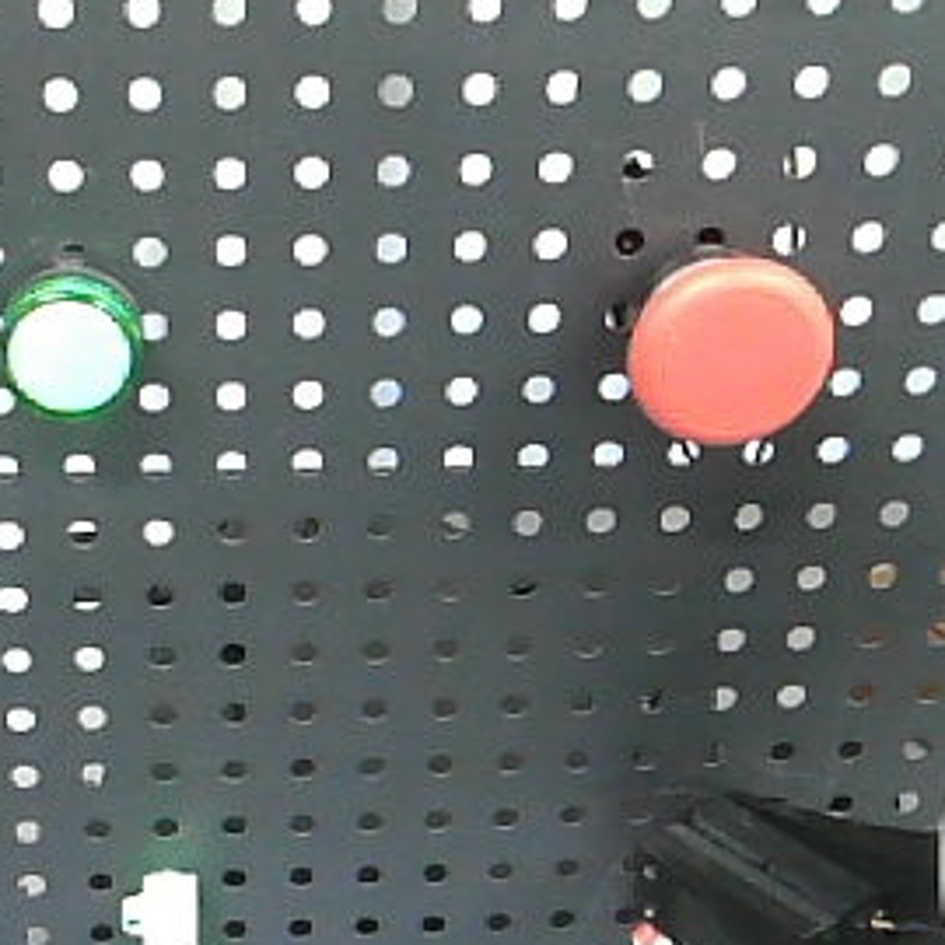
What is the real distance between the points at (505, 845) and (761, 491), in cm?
10.4
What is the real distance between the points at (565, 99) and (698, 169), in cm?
3.1
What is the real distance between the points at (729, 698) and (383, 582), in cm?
8.7
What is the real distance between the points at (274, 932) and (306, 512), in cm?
11.5
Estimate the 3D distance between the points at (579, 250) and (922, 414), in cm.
8.6
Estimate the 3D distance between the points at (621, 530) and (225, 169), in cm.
11.6
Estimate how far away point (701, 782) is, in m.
0.402
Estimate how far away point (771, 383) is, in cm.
32.9
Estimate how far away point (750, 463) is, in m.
0.364
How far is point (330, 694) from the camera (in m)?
0.384
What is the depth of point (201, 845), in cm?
40.3
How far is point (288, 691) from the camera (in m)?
0.383
